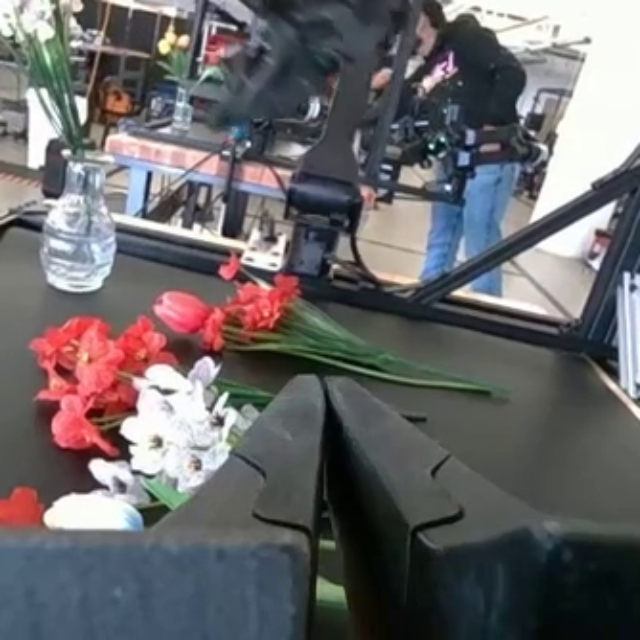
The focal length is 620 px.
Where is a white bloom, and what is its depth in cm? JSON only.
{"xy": [81, 512], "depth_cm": 28.9}
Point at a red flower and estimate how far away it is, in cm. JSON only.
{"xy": [18, 512], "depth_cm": 28.5}
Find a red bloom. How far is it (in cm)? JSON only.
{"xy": [77, 435], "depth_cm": 38.1}
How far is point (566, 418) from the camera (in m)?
0.57
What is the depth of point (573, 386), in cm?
64.9
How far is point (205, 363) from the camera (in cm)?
42.8
